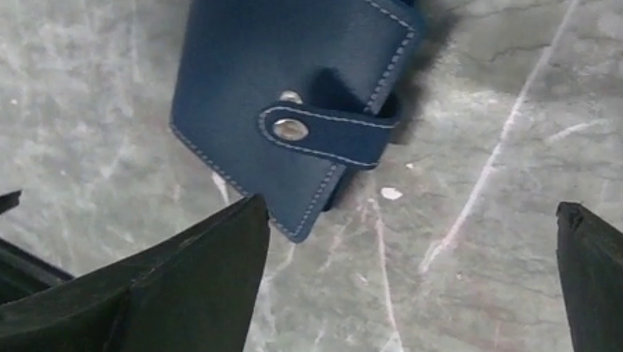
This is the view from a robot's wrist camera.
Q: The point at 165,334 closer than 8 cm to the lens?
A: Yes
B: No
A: B
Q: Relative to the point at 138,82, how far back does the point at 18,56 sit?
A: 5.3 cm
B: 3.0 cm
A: A
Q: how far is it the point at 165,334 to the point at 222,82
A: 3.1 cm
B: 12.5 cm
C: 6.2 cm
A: B
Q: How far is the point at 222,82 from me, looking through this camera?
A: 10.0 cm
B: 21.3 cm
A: B
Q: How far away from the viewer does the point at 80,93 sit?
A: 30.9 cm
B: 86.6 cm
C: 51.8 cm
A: A
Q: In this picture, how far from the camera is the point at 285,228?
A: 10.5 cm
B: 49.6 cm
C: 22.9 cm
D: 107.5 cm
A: C
